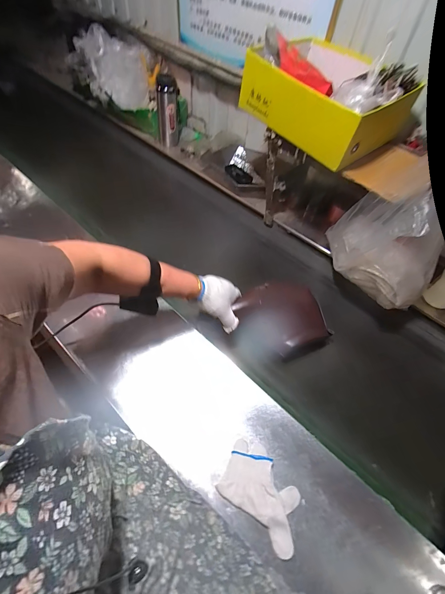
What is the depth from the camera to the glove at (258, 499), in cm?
45.8
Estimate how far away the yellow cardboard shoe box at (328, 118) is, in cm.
68.6
